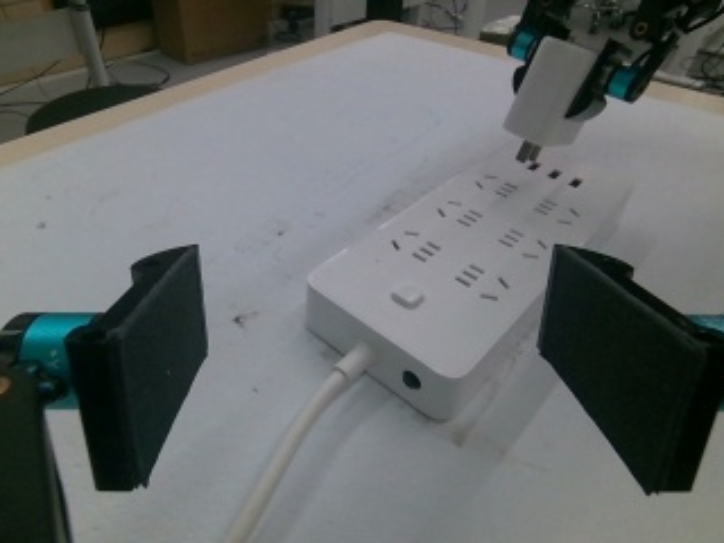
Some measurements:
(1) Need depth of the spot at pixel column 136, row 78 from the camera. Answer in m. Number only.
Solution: 2.403
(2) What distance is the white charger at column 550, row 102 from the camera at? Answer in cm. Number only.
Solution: 25.9
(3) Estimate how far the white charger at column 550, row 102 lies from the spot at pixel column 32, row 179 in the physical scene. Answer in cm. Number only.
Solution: 34.2
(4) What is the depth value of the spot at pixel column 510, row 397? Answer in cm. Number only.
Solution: 22.5
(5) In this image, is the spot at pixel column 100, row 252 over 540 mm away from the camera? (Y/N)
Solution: N.
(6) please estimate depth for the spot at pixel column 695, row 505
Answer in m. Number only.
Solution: 0.193
